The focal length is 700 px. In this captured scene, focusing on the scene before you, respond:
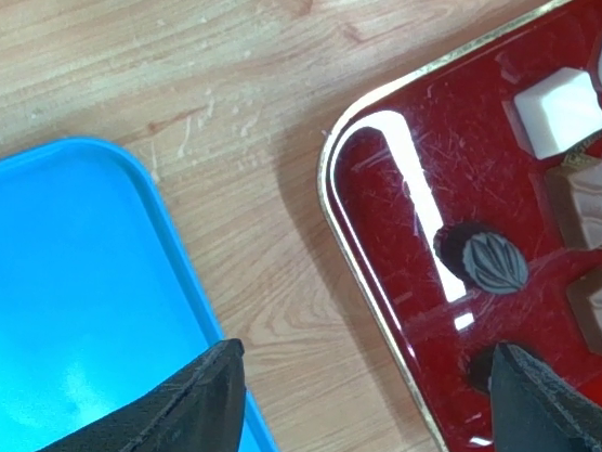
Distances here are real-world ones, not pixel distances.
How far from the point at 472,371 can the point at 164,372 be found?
0.123 m

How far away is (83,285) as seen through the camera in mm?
242

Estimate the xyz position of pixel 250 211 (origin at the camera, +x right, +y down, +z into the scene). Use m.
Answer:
(-0.017, -0.005, 0.254)

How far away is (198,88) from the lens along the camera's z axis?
24.3 centimetres

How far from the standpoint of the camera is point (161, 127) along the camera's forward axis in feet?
0.795

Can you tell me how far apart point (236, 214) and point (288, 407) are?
0.254 feet

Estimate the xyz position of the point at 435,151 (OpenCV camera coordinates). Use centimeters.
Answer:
(5.1, -2.8, 26.4)

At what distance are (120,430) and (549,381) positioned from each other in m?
0.068

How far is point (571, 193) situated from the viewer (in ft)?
0.877

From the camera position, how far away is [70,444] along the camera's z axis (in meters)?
0.090

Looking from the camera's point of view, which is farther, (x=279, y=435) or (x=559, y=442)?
(x=279, y=435)

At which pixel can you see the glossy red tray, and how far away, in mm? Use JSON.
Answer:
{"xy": [392, 188], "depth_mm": 263}

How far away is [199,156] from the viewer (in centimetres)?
24.7

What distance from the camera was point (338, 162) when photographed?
253mm

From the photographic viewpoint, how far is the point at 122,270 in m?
0.244

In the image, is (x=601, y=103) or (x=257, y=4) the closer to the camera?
(x=257, y=4)

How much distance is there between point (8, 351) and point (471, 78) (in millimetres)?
189

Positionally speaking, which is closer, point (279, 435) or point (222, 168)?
point (222, 168)
